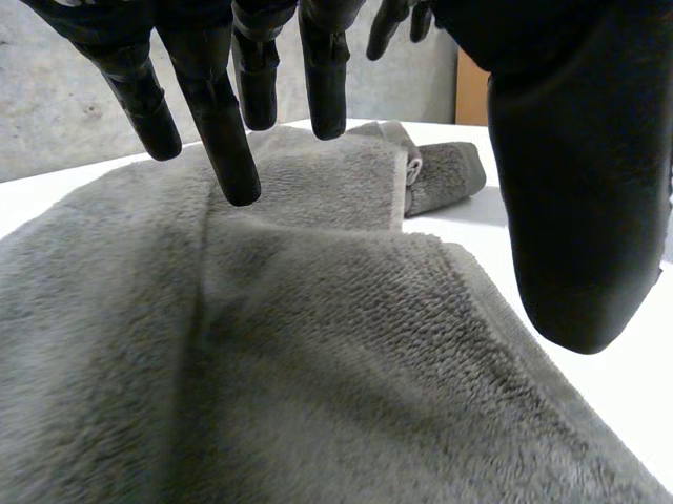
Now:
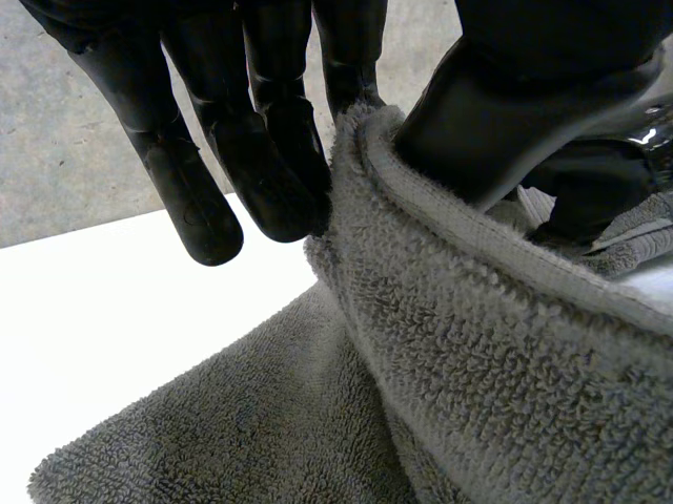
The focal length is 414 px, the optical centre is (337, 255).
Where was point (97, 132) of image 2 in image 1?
out of view
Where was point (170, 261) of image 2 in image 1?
out of view
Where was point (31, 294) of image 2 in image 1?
out of view
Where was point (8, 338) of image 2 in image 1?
out of view
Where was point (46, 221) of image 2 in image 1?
out of view
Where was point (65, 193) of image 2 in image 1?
out of view
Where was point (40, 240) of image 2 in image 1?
out of view
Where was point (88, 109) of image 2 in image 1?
out of view
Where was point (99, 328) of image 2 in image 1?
out of view
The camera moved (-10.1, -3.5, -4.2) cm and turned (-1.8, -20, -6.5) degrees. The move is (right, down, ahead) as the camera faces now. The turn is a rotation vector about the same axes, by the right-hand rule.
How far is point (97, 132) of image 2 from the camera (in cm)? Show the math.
Same point in image 1: out of view, so can't triangulate
Depth ≈ 58.8 cm
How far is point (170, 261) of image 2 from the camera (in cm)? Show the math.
Same point in image 1: out of view, so can't triangulate
Depth ≈ 49.2 cm
